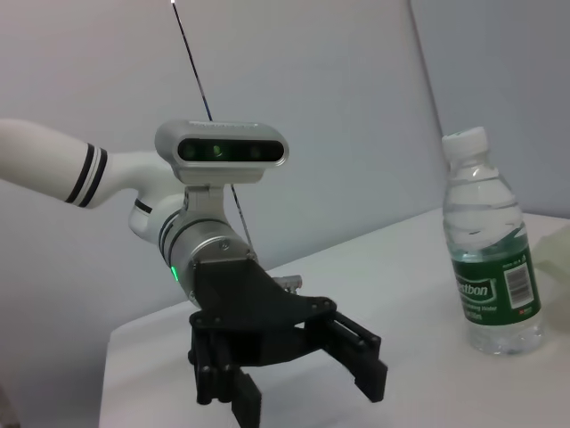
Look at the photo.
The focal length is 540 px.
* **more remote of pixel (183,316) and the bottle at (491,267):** pixel (183,316)
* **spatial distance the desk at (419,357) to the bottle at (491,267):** 10.6 centimeters
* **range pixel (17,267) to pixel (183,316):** 23.6 centimeters
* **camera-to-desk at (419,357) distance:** 46.3 centimeters
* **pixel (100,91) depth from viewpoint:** 76.2 centimeters
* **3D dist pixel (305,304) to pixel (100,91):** 56.8 centimeters
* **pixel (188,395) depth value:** 51.7 centimeters
